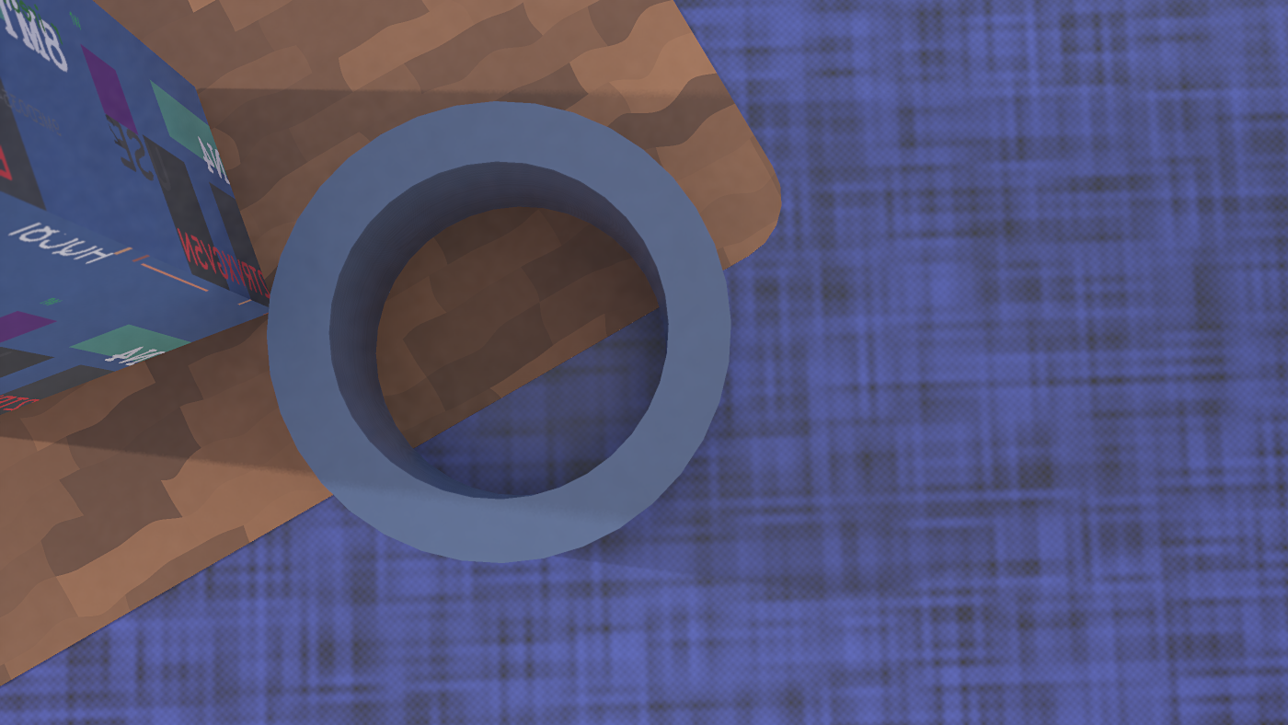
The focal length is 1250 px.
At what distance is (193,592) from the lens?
0.323 m

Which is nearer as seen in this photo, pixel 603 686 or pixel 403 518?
pixel 403 518

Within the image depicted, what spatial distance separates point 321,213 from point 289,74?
0.071 meters

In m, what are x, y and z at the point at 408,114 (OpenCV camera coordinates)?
(-0.063, -0.066, 0.333)

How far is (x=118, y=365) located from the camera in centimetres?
32.2

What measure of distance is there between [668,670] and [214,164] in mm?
175

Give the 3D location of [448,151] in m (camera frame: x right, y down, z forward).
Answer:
(-0.044, -0.048, 0.283)

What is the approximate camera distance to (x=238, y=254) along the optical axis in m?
0.313

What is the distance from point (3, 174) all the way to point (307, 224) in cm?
9.2

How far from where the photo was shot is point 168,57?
0.335m

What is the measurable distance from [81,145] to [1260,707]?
0.997ft

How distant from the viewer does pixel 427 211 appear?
307 millimetres

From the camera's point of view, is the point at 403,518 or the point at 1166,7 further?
the point at 1166,7

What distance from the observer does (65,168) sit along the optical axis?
219 mm

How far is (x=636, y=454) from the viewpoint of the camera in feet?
0.909

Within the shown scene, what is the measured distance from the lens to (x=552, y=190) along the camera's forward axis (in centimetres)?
30.6

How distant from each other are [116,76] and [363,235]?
6.1 centimetres

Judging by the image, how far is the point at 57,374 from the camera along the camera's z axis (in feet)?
1.011

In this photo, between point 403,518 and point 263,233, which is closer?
point 403,518

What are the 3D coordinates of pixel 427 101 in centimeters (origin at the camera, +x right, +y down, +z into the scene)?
(-5.8, -7.0, 33.3)

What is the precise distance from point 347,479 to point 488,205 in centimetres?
8.6
